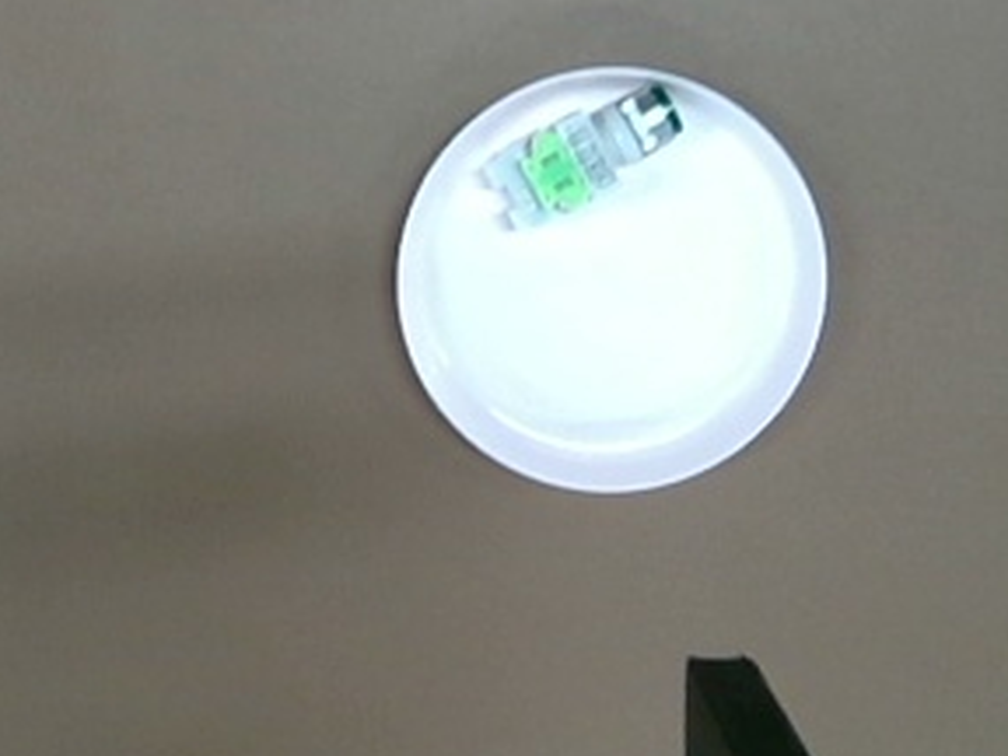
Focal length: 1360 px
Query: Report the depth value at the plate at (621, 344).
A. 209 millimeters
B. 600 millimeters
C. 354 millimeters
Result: B
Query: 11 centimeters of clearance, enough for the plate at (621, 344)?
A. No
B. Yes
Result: A
